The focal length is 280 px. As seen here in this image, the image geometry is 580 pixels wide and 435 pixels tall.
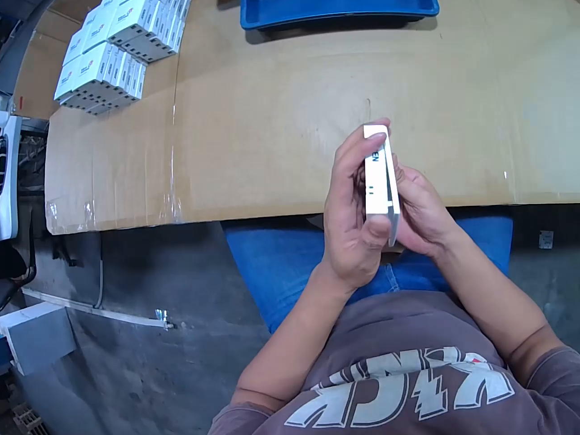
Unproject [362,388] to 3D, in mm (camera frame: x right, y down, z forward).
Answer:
(74, 183, 247)

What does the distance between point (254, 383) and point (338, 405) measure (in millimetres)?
157

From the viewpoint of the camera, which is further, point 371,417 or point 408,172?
point 408,172

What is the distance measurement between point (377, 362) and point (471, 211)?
1.072ft

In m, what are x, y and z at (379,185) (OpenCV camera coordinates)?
(0.069, -0.025, 0.204)

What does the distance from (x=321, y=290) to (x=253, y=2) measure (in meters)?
0.511

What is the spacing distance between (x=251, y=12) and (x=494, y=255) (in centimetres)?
62.1

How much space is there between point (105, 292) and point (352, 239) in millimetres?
1937

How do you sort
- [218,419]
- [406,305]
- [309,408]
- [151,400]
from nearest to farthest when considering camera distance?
[309,408] → [218,419] → [406,305] → [151,400]

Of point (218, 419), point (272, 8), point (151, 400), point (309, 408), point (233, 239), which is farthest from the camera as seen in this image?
point (151, 400)

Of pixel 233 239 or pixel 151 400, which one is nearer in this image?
pixel 233 239

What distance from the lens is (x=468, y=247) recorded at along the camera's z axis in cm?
28.8

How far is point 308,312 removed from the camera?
1.022 ft

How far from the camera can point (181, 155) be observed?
1.604 feet

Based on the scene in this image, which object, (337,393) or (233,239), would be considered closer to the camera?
(337,393)

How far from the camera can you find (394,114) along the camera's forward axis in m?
0.398

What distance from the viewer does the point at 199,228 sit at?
134.9 cm

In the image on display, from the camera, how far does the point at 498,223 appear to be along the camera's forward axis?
0.424 m

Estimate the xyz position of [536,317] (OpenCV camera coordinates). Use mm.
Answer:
(351, 141, 259)

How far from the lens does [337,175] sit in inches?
8.80

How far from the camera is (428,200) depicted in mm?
276

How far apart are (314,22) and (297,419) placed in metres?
0.589

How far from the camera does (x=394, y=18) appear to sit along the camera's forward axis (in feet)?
1.247
